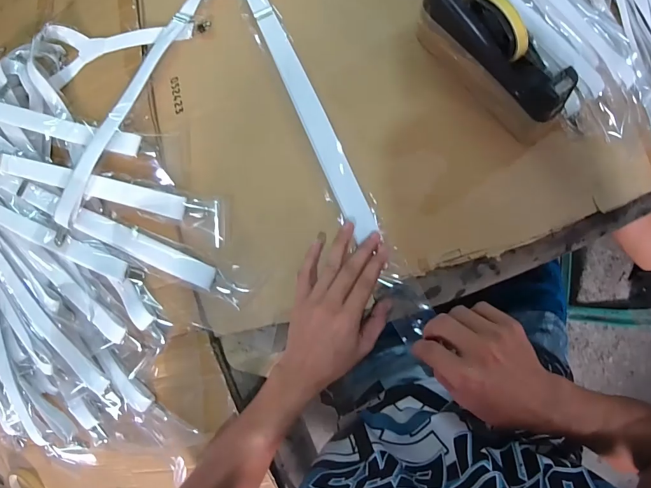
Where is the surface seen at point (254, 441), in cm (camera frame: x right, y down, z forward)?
(-6.9, 19.6, 34.8)

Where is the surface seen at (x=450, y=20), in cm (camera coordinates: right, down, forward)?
(12.8, -22.6, 34.0)

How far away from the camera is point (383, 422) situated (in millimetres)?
363

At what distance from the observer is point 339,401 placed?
1.682ft

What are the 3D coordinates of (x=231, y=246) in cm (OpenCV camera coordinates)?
(-10.3, 0.4, 42.2)

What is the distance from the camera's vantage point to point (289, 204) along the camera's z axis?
1.396 ft

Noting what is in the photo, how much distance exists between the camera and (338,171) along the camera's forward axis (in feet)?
1.343

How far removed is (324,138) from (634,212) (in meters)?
0.402

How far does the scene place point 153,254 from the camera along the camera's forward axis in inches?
16.80

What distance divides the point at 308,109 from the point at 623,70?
413 mm

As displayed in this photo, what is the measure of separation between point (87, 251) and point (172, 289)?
130mm

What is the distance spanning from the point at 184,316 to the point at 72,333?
16.7cm

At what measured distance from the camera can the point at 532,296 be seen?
0.481 meters

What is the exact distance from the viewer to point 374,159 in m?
0.420

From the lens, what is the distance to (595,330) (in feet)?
3.449

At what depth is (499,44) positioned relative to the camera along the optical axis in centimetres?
32.8

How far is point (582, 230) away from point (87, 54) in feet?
2.327
